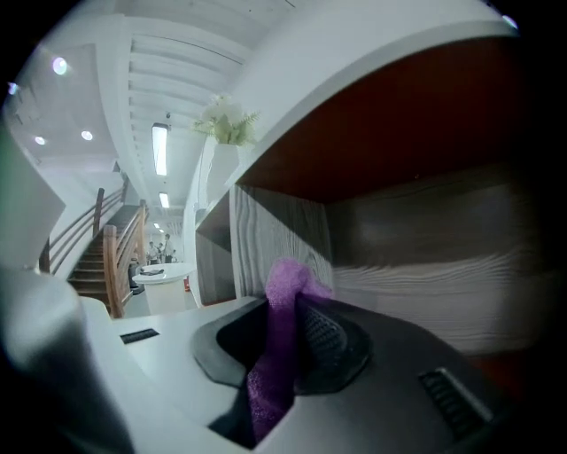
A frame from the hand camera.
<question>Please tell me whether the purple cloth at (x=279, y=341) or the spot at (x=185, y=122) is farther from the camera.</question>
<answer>Probably the spot at (x=185, y=122).</answer>
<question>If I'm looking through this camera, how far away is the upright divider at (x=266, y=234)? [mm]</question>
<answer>Roughly 116 millimetres from the viewpoint.</answer>
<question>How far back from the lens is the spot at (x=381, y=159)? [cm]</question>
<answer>It's roughly 7.8 centimetres from the lens.</answer>
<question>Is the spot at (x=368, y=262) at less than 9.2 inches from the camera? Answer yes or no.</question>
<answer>yes</answer>
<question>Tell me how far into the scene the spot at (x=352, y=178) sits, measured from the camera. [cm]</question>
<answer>Maybe 11.1 centimetres.</answer>
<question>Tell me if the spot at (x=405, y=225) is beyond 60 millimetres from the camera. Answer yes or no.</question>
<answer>yes</answer>
